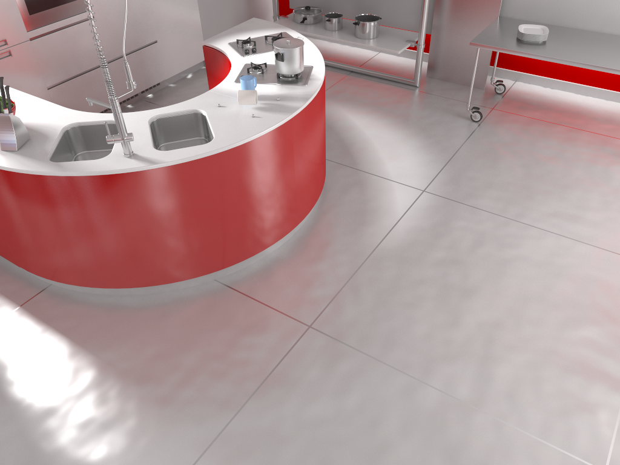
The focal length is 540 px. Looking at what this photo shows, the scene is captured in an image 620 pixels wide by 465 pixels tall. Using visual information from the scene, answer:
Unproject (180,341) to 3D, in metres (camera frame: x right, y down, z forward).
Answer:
(-0.69, 0.58, 2.87)

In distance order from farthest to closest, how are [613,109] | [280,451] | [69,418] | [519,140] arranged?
[613,109] → [519,140] → [69,418] → [280,451]

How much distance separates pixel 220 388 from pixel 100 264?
0.97 metres

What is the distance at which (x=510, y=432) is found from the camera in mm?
2424

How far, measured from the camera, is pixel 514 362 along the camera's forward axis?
2716 mm

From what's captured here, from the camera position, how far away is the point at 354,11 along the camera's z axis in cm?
551

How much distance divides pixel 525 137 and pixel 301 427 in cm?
316

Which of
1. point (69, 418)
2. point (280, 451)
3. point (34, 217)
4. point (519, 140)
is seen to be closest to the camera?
point (280, 451)

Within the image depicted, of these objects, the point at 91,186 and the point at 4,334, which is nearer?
the point at 91,186

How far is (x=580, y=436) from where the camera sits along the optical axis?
240 cm

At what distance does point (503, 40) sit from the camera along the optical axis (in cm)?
427

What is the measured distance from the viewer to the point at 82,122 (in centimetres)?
295

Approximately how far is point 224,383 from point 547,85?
13.9ft

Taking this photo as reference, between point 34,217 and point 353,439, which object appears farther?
point 34,217

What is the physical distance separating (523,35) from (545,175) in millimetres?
1165

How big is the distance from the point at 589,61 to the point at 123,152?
332 cm

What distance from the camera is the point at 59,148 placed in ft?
9.28

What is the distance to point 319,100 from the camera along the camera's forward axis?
10.7 feet

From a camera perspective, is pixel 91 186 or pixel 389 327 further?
pixel 389 327

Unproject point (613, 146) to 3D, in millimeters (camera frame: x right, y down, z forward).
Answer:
(2428, -690, 4293)

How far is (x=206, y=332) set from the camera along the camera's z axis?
2.92 metres

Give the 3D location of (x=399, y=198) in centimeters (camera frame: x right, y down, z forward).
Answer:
(64, -24, 382)

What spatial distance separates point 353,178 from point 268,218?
1078 millimetres
